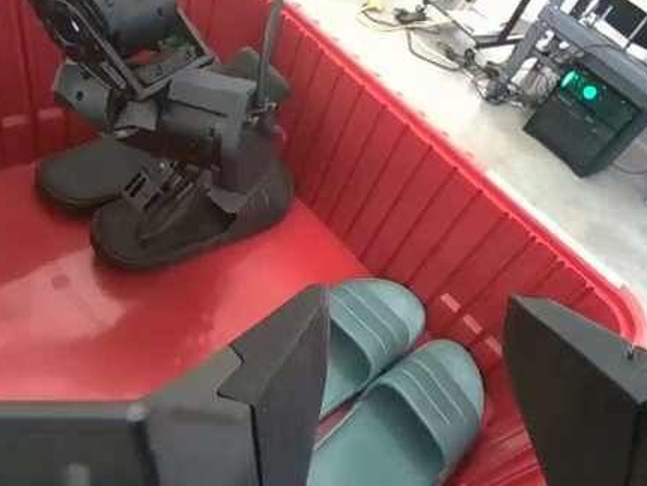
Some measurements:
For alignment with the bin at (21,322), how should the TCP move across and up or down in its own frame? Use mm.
Move the gripper 307 mm to the left and 173 mm down.
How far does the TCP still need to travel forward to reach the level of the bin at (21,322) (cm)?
Something like 25.9 cm.
